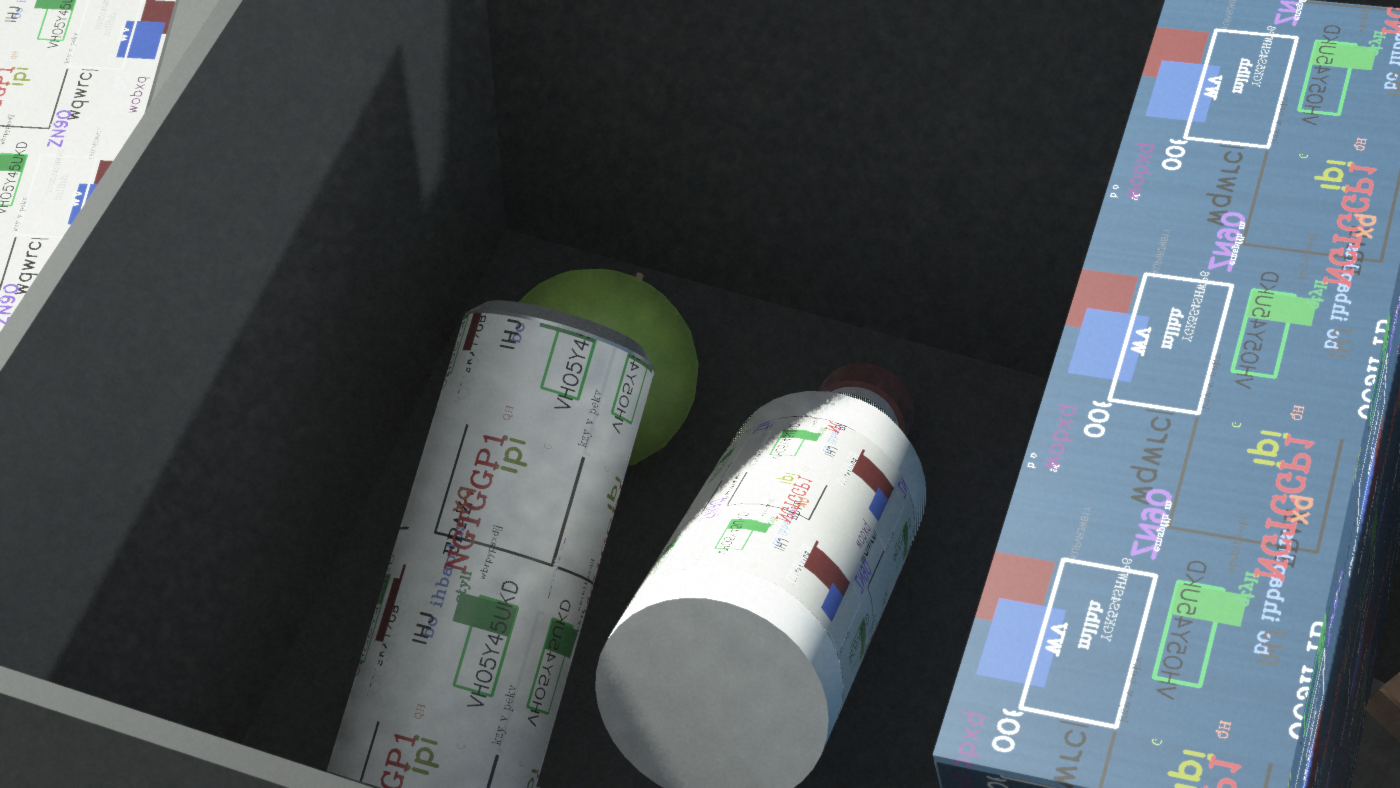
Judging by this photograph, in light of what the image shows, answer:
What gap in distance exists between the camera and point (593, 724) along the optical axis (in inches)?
25.77

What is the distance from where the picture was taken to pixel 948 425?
71.6cm

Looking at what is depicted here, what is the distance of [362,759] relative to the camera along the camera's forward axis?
1.921 feet

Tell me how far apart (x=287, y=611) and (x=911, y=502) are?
178 millimetres

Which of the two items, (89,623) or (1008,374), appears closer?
(89,623)

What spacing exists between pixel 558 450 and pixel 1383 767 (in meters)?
0.242

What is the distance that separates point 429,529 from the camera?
596 millimetres

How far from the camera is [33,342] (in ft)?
1.528

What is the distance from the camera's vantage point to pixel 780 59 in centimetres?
65.6

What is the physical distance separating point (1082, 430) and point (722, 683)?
12.3cm

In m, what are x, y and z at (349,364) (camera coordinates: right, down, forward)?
(-0.098, -0.008, 0.650)

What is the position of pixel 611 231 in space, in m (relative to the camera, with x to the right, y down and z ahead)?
(-0.028, -0.052, 0.743)

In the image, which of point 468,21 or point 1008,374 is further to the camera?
point 1008,374

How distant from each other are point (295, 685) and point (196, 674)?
6.2cm

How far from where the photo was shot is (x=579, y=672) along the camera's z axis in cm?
66.4

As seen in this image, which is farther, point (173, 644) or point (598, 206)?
point (598, 206)

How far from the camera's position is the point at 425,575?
59.3 centimetres

